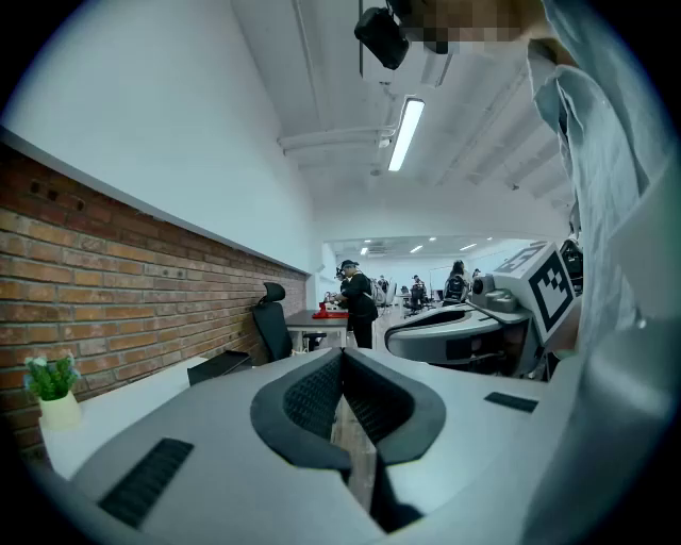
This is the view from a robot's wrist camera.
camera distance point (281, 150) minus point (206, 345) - 90 centimetres.
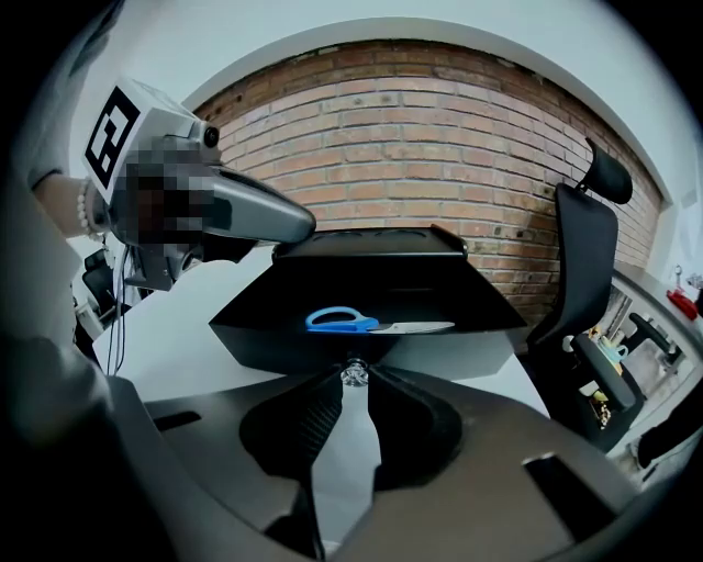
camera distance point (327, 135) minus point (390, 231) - 14 centimetres.
